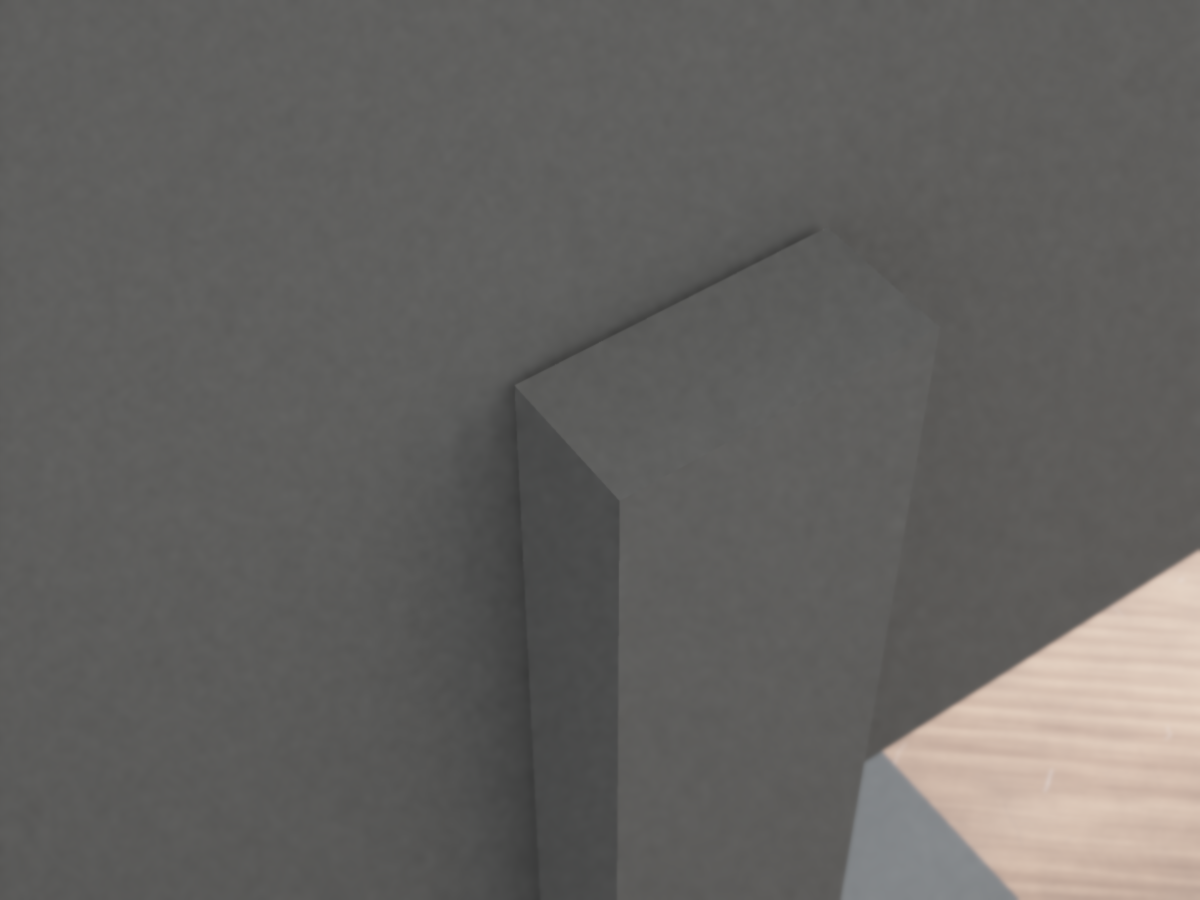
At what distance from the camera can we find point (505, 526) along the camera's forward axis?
30.9 centimetres

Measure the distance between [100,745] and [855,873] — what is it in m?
0.30

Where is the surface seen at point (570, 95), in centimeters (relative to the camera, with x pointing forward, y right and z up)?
(25.7, -0.4, 4.4)

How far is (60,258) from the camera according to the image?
0.738ft

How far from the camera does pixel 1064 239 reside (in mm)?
353

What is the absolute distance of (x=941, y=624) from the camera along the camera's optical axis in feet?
1.40

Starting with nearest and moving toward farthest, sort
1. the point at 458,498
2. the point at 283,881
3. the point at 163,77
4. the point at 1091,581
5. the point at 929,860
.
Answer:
the point at 163,77 < the point at 458,498 < the point at 283,881 < the point at 1091,581 < the point at 929,860

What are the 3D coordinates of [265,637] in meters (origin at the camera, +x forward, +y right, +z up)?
(0.291, -0.047, -0.026)

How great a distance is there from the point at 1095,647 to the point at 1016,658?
14.5 centimetres

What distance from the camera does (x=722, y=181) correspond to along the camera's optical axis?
0.29 metres

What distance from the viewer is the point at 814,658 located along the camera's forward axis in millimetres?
337

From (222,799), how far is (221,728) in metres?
0.02

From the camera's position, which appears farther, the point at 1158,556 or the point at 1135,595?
the point at 1135,595

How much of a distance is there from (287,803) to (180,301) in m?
0.11

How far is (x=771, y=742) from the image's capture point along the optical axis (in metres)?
0.35

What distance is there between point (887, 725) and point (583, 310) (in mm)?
187

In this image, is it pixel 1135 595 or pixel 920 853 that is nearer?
pixel 920 853

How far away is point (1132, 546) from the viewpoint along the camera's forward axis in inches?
18.14

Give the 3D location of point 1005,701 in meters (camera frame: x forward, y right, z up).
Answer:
(0.586, 0.114, -0.071)

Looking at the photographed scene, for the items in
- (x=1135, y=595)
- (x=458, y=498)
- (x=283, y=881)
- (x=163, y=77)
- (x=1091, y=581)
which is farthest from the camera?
(x=1135, y=595)

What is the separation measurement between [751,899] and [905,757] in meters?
0.19

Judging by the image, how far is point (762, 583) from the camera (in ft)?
1.02

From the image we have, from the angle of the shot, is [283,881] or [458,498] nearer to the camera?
[458,498]
